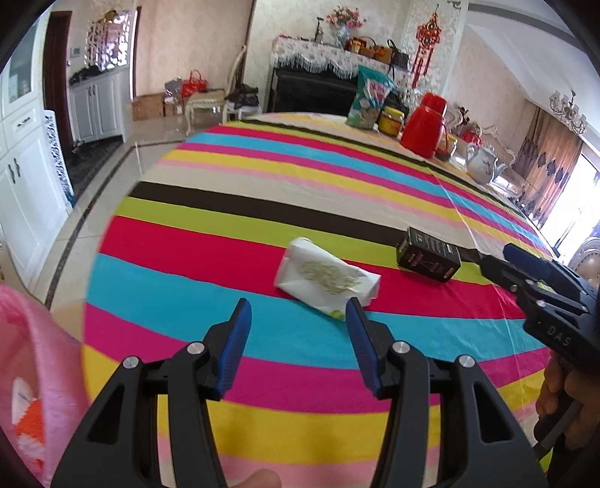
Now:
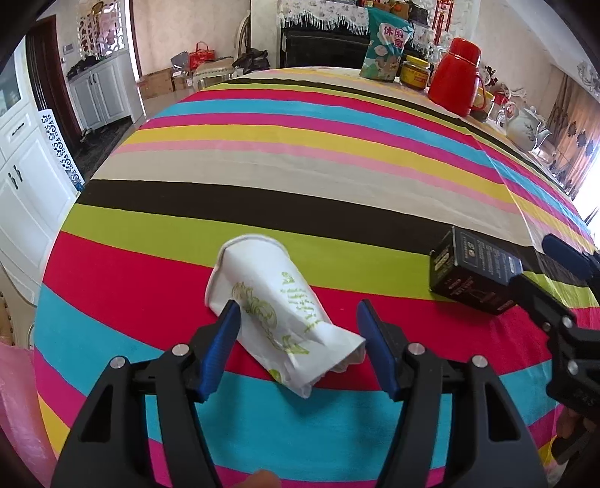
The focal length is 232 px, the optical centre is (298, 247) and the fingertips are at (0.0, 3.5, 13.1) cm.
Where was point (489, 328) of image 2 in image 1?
[440, 290]
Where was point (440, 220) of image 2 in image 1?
[403, 229]
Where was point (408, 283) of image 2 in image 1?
[383, 260]
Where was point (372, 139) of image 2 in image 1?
[355, 177]
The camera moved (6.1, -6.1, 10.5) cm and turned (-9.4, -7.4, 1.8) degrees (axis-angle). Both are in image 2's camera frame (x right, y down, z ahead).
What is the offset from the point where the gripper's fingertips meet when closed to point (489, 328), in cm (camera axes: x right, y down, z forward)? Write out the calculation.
In image 1: (440, 290)
Lens distortion: too large to triangulate
Estimated depth ≈ 13.9 cm
Right of the camera ≈ 16.4 cm
Down from the camera ≈ 7.0 cm
Offset = (right, down, depth) - fingertips = (16.4, 7.0, 13.9) - (0.0, 3.5, 13.1) = (16.4, 3.5, 0.8) cm
Would the fingertips close on that exact spot? no
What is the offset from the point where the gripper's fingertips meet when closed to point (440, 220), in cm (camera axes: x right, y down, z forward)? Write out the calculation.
In image 1: (403, 229)
Lens distortion: noticeable, but triangulation still works here
Without the rotation = (403, 229) rotated by (9.4, 7.4, -1.8) degrees = (444, 183)
Disparity in y = 183 - 220 = -37 px
Pixels from centre = 183 - 247 = -64 px
Depth = (focal length · move down - pixels from centre · move ahead) / disparity = (232 · (-6.1) - (-64) · 10.5) / (-37) = (-1415.2 - (-672)) / (-37) = -743.2 / (-37) = 20.1 cm
Right of the camera ≈ 14.2 cm
Down from the camera ≈ -2.7 cm
Offset = (right, down, depth) - fingertips = (14.2, -2.7, 20.1) - (0.0, 3.5, 13.1) = (14.2, -6.2, 7.0) cm
Would the fingertips close on that exact spot? no
